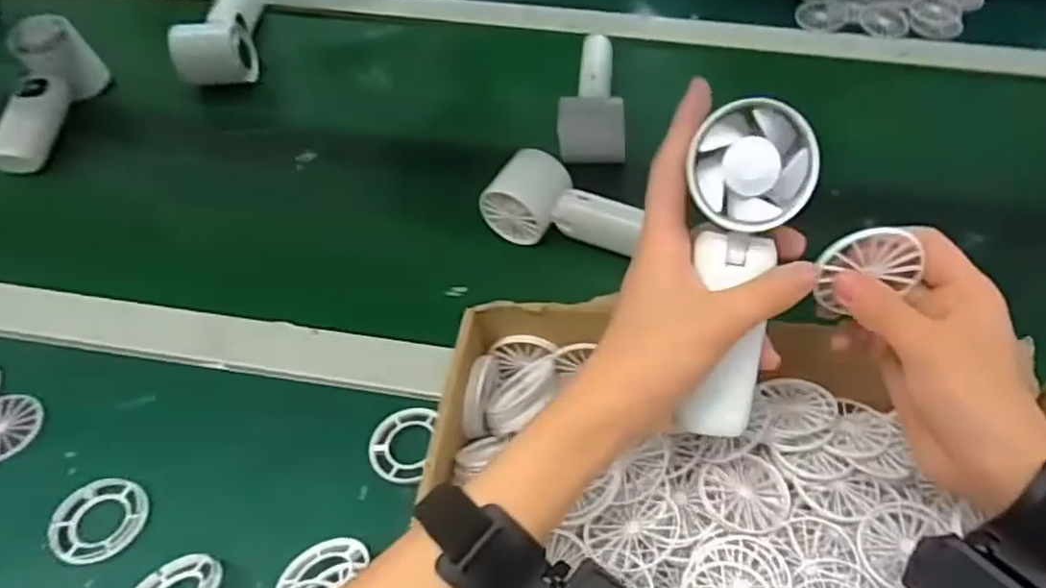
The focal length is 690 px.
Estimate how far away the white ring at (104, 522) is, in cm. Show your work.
Edge pixels: (47, 524), (147, 524)
True size ≈ 6.1 cm
Apparent size = 147 - 47 = 100 px
Distance = focal length · true size / apparent size = 690 · 6.1 / 100 = 42.1 cm
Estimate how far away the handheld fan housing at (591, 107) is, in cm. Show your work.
Edge pixels: (591, 33), (591, 164)
True size ≈ 11.7 cm
Apparent size = 164 - 33 = 131 px
Distance = focal length · true size / apparent size = 690 · 11.7 / 131 = 61.6 cm
